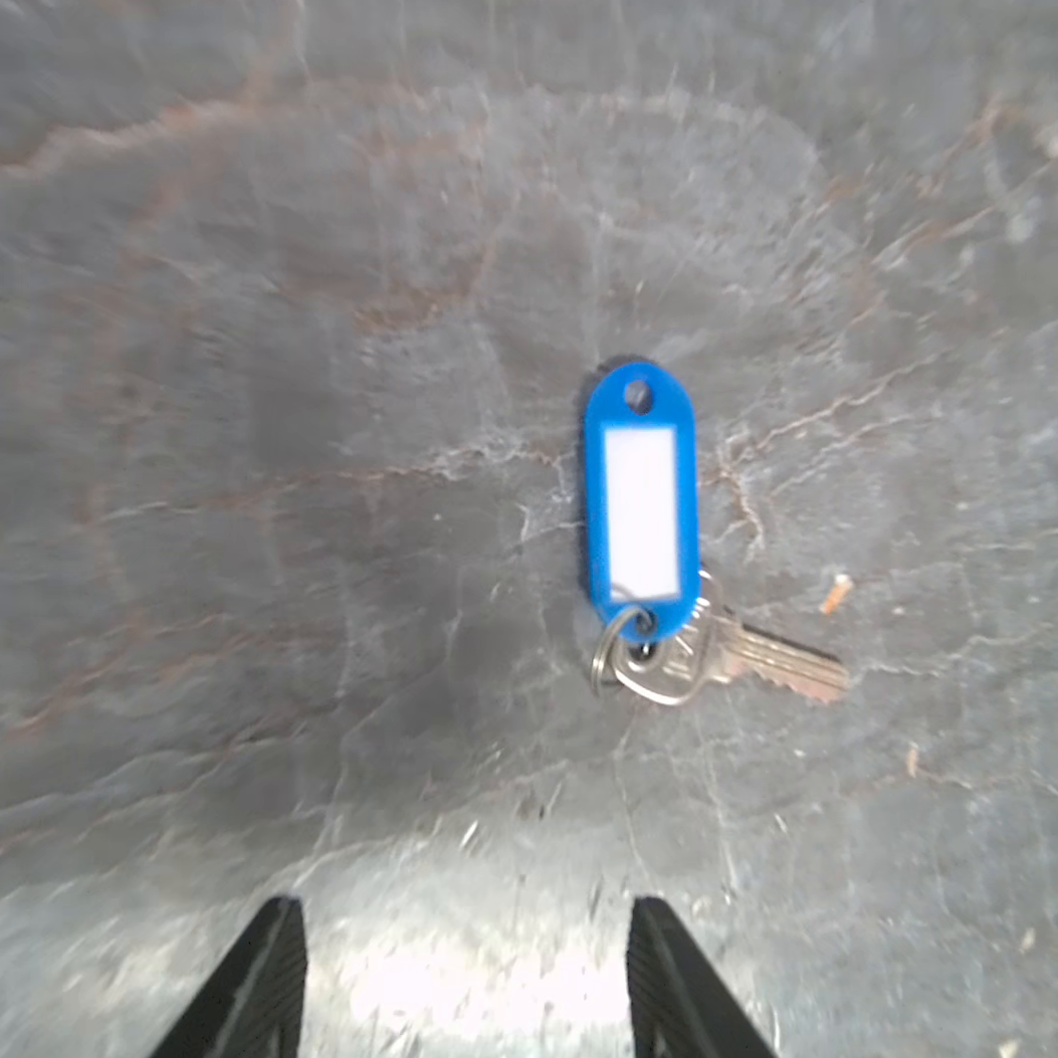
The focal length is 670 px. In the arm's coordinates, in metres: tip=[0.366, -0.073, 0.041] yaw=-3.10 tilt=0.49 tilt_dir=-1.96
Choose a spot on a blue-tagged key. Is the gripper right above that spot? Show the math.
Blue-tagged key: pixel (640, 497)
Going straight down, the gripper lands at: (418, 847)
Gap right in the picture ≈ 0.042 m
Gap up in the picture ≈ 0.059 m
Picture right, in the arm's axes = (cos(yaw), sin(yaw)) = (cos(-3.10), sin(-3.10)) = (-0.999, -0.042)
Picture up, in the arm's axes = (-sin(yaw), cos(yaw)) = (0.042, -0.999)
Move = gap right · picture right + gap up · picture up = 0.042 · (-0.999, -0.042) + 0.059 · (0.042, -0.999) = (-0.039, -0.061) m
New position = tip + move = (0.366, -0.073) + (-0.039, -0.061) = (0.327, -0.134) m
Length of the move = √((-0.039)² + (-0.061)²) = 0.072 m
Lined up (within 0.02 m)? 0.072 ≥ 0.02, so no
